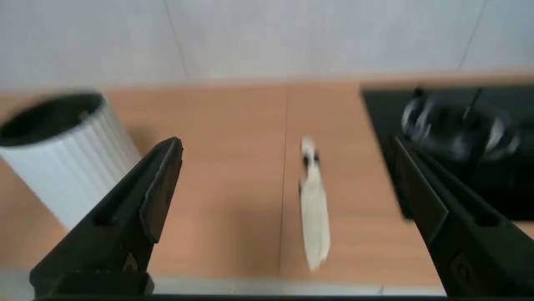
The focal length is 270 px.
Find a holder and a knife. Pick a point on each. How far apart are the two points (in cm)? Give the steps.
Holder: pixel (62, 159), depth ~ 32.9 cm
Knife: pixel (313, 208), depth ~ 45.0 cm
Difference across the image ~ 33.7 cm
Depth difference = 45.0 - 32.9 = 12.1 cm
Straight-line distance = sqrt(difference across the image**2 + depth difference**2) = sqrt(33.7**2 + 12.1**2) = 35.8 cm
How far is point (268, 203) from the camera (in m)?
0.484
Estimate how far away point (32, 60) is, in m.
0.854
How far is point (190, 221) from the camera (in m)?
0.467
